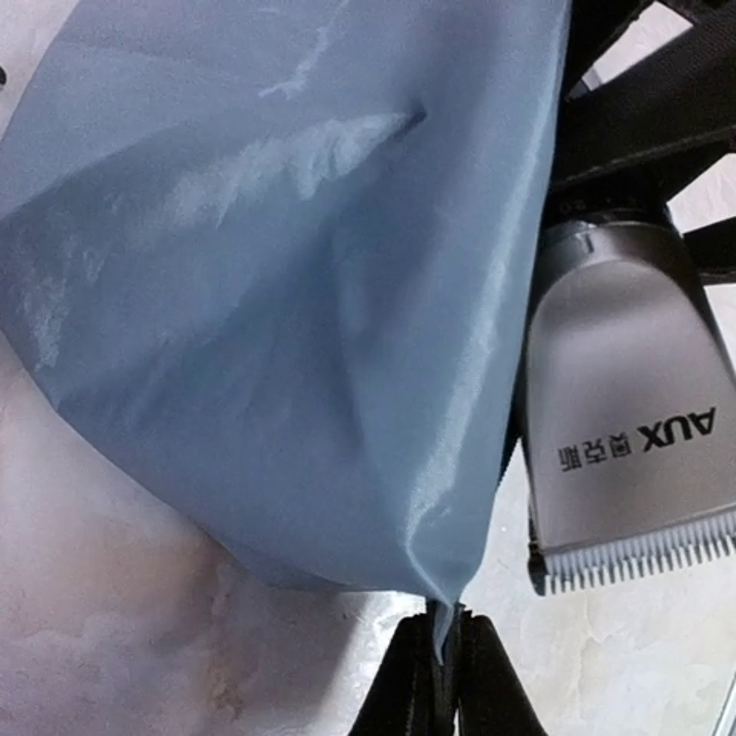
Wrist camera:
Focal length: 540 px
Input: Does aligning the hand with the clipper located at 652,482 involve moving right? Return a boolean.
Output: true
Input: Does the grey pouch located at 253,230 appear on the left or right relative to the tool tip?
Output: left
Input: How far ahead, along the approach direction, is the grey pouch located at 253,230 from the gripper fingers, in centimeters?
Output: ~3.1cm
